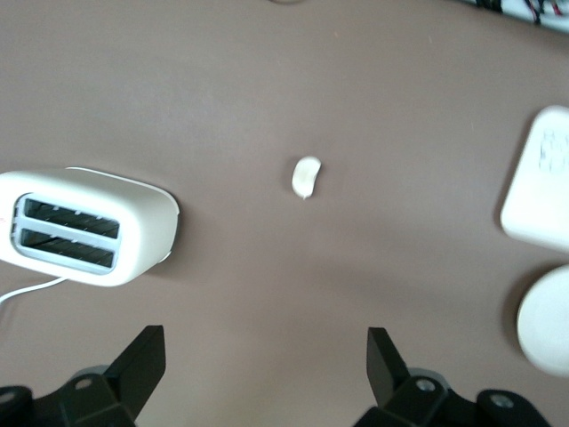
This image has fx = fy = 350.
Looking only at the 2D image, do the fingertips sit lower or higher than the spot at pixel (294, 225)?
Lower
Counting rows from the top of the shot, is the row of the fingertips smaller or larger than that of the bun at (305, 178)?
Larger
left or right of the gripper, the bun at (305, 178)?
Right
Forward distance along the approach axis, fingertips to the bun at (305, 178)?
43.0 cm
